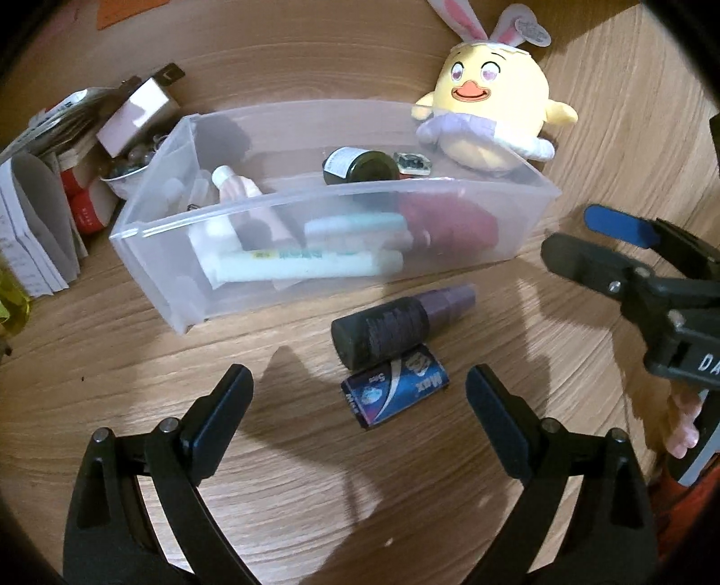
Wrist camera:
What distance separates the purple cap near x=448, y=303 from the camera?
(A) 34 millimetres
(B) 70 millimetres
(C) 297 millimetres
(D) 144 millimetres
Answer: D
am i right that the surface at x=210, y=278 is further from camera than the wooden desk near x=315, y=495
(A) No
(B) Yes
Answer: B
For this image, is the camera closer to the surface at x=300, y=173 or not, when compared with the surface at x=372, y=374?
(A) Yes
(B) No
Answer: B
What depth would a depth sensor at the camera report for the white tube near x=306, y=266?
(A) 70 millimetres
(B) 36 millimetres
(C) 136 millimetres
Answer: C
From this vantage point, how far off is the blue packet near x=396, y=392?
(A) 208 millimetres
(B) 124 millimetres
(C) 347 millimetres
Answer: B
